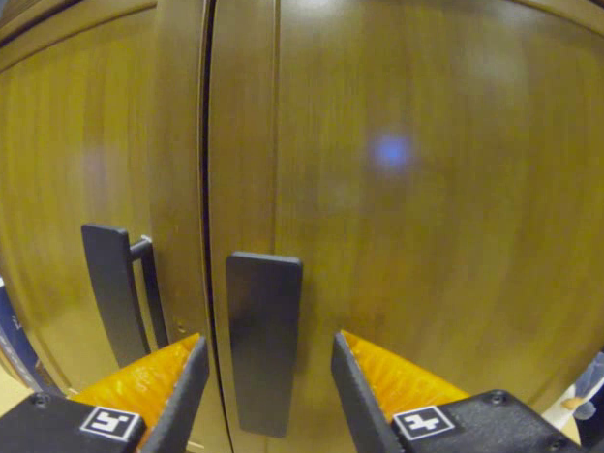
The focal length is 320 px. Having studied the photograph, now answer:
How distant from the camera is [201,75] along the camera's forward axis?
0.122m

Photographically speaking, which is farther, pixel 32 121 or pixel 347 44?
pixel 32 121

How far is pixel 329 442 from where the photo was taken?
187mm

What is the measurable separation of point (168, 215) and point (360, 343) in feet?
0.388

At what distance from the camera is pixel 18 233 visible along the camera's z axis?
0.606ft

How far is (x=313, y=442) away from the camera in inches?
7.44

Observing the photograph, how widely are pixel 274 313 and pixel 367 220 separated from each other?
0.064 m

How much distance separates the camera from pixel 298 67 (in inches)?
4.58

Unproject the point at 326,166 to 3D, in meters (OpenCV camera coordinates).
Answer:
(0.011, -0.029, 0.129)

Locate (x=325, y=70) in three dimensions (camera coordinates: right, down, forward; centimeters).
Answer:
(1.2, -7.5, 11.5)

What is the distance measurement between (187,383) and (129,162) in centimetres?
13.0

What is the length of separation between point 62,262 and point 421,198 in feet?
0.804

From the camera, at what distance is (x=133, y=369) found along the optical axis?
0.099 meters

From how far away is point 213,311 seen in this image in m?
0.161

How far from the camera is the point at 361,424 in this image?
84mm

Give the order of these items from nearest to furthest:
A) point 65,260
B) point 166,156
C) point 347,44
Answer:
point 347,44 → point 166,156 → point 65,260

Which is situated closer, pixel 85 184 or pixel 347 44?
pixel 347 44

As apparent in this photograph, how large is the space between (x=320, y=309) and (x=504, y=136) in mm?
129

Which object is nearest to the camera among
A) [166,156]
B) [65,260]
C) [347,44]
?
[347,44]

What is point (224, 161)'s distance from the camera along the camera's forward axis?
0.134m

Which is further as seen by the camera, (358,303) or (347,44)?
(358,303)

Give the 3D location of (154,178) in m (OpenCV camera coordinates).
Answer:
(-0.074, -0.027, 0.141)

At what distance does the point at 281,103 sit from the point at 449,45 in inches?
3.29
